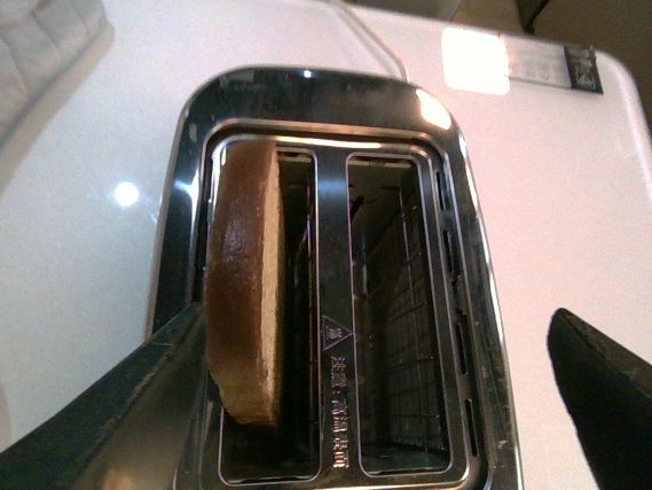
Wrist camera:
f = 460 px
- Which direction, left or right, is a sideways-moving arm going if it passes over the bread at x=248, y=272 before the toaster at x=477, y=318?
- right
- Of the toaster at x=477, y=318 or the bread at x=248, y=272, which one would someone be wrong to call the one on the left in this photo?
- the toaster
